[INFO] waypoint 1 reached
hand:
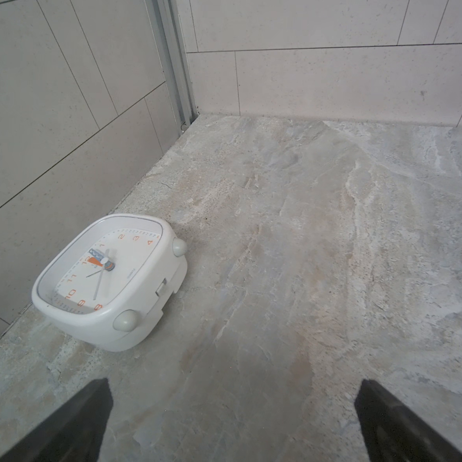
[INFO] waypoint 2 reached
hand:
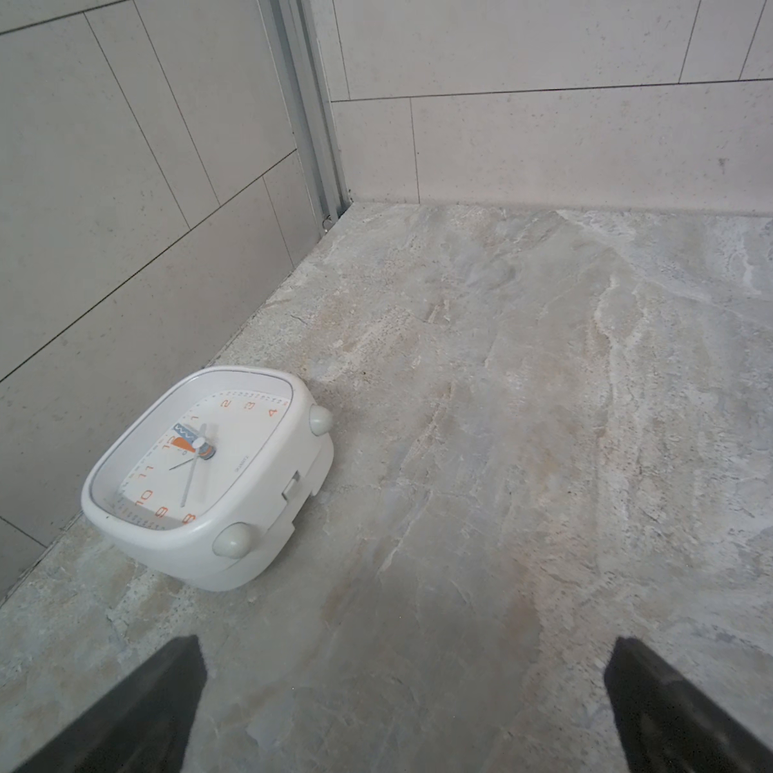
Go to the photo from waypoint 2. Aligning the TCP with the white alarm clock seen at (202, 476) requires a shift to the left.
